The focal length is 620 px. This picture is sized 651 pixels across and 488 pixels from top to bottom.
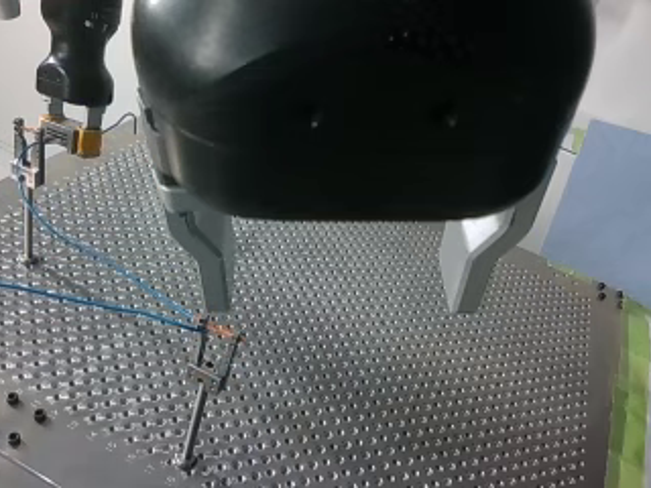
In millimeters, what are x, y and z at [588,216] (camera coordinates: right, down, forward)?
(506, -52, 1228)

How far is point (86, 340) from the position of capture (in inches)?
24.00

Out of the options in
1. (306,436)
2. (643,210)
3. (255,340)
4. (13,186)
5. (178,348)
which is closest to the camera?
(306,436)

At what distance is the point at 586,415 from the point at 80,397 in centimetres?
56.7

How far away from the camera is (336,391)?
65.5 cm

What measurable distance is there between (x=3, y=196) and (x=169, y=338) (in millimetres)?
305

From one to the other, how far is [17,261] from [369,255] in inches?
18.01

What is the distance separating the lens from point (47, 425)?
20.57 inches

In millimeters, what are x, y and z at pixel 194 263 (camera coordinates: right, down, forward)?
(-163, 24, 758)

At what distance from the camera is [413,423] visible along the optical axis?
0.652 meters

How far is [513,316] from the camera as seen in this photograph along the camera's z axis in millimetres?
868

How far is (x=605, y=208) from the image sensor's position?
120.8cm

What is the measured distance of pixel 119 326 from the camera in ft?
2.091

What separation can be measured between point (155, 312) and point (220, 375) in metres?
0.231

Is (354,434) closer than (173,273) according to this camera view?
Yes

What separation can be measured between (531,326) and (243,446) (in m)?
0.469

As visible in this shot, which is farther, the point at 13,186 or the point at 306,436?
the point at 13,186

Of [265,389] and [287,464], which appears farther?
[265,389]

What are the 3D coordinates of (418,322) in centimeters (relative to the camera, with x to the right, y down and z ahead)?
(11.8, 10.0, 79.4)

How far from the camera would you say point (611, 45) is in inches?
42.76

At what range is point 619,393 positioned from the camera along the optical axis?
0.798 m

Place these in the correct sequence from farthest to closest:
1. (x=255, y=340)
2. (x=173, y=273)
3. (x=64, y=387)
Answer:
(x=173, y=273) > (x=255, y=340) > (x=64, y=387)

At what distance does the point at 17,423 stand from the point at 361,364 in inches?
13.99
